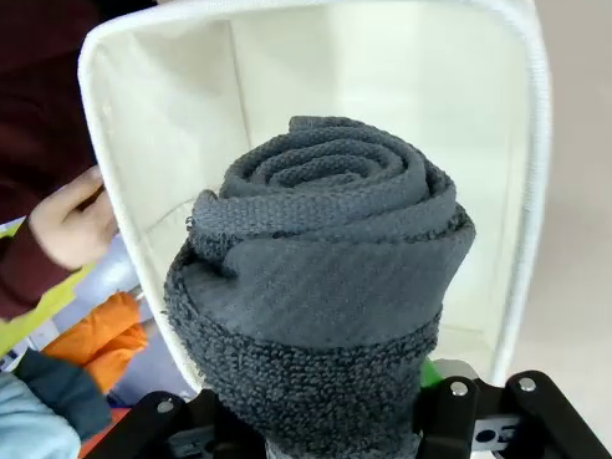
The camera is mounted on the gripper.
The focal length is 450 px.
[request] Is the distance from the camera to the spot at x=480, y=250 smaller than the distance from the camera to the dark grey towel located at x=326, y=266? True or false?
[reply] false
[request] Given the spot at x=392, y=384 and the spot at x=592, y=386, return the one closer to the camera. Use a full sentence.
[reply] Of the spot at x=392, y=384 and the spot at x=592, y=386, the camera is closer to the spot at x=392, y=384.
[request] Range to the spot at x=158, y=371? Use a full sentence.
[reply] The z-distance from the camera to the spot at x=158, y=371 is 224.2cm.
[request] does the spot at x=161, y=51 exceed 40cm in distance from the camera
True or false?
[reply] false
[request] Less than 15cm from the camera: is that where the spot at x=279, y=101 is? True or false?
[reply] false
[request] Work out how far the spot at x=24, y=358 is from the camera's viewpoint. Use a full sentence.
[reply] The z-distance from the camera to the spot at x=24, y=358 is 127.2cm.
